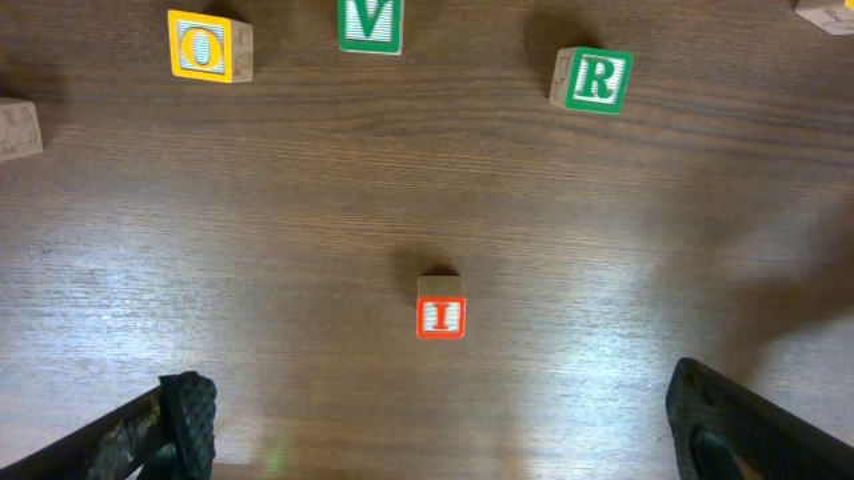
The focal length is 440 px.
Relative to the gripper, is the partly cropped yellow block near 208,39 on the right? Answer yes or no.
no
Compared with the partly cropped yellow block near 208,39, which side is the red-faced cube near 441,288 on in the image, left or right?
right
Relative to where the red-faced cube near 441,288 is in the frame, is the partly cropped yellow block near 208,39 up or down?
up
